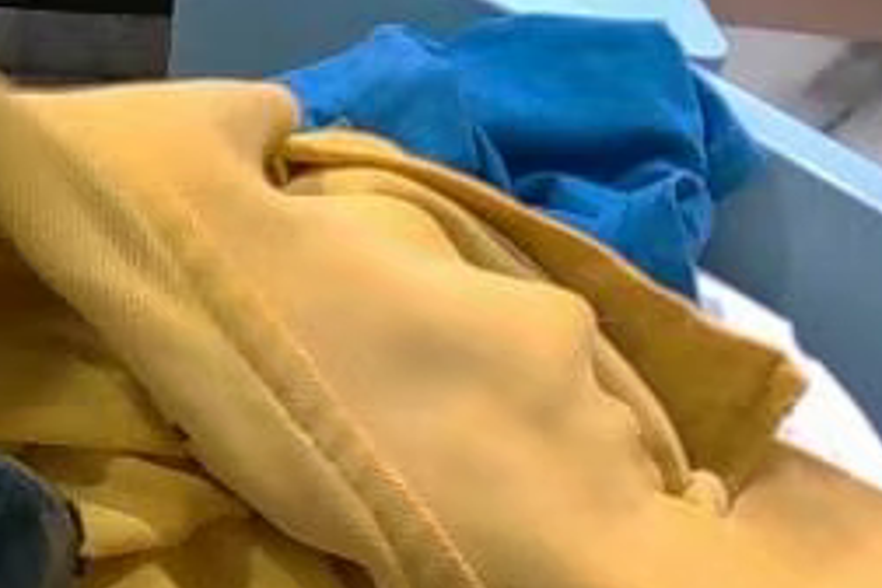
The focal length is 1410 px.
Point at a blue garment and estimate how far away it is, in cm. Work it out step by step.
Position in the image: (575, 113)
Opposite edges: (381, 28), (734, 188)
Size in the image = √((734 − 381)² + (188 − 28)²) = 388 px
True size ≈ 11.3 cm
Distance from the camera = focal length × true size / size in the image = 1410 × 11.3 / 388 = 41.1 cm
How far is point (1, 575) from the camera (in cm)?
8.5
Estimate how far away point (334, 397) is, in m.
0.227
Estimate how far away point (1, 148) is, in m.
0.200
